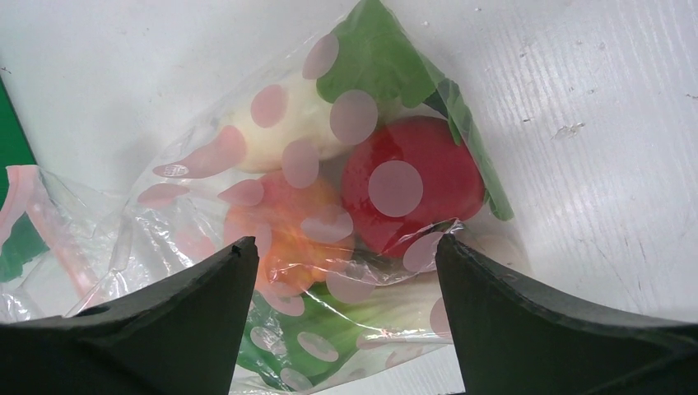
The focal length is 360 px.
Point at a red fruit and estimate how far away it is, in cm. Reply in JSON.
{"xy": [413, 185], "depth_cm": 16.8}
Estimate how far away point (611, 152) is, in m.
0.21
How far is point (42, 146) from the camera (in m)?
0.34
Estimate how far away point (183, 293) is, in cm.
8.5
